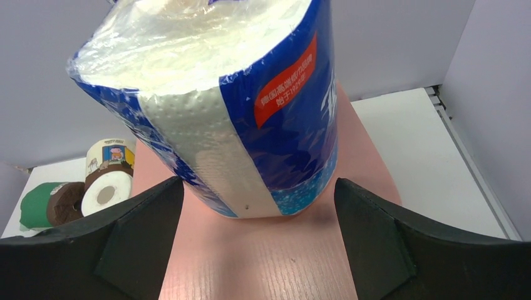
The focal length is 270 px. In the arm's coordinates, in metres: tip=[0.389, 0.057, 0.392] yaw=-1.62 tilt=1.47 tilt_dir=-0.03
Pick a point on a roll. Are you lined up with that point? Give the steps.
Roll: pixel (209, 71)
Going straight down, the gripper lands at: (257, 182)
Offset right in the picture ≈ 0.007 m (measured in the arm's xy plane; from this camera angle, the point appears left of the landing spot)
Offset up in the picture ≈ -0.006 m (measured in the arm's xy plane; from this camera angle, the point appears above the landing spot)
Picture right, in the arm's axes = (cos(yaw), sin(yaw)) = (cos(-1.62), sin(-1.62)) = (-0.049, -0.999)
Picture up, in the arm's axes = (-sin(yaw), cos(yaw)) = (0.999, -0.049)
Move = offset right · picture right + offset up · picture up = 0.007 · (-0.049, -0.999) + (-0.006) · (0.999, -0.049) = (-0.006, -0.007) m
New position = tip + move = (0.389, 0.057) + (-0.006, -0.007) = (0.383, 0.050) m
Distance to move = √((-0.006)² + (-0.007)²) = 0.009 m
Lined up (within 0.02 m)? 0.009 < 0.02, so yes
